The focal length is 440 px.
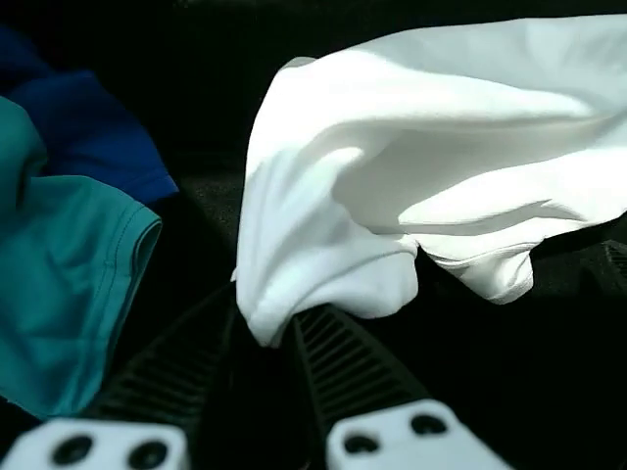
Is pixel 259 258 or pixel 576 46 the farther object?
pixel 576 46

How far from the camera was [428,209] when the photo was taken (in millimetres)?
200

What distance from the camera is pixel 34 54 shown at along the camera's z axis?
9.69 inches

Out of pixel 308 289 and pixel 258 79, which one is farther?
pixel 258 79

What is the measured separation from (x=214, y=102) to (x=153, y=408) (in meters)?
0.209

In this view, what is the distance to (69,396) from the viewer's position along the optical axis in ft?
0.825

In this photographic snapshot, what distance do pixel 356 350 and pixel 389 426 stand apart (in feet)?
0.090

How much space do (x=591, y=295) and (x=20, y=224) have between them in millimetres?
327

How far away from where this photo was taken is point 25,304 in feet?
0.799

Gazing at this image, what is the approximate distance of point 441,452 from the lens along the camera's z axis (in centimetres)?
7.2

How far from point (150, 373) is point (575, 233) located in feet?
0.798

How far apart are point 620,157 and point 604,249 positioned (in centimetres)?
6.6

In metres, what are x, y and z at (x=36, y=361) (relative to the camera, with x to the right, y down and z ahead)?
(-0.144, 0.072, 0.241)

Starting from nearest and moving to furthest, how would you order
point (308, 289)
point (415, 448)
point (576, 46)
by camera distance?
1. point (415, 448)
2. point (308, 289)
3. point (576, 46)

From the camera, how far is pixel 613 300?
0.257 metres

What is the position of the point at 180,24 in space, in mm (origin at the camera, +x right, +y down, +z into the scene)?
(-70, -115, 254)

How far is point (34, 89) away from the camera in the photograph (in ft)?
0.767

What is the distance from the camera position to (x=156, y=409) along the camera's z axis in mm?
84

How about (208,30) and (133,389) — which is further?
(208,30)

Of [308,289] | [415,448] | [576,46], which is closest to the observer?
[415,448]

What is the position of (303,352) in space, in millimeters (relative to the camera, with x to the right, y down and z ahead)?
(0, 29, 105)

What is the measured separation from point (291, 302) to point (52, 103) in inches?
7.56

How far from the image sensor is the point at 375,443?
3.00 inches
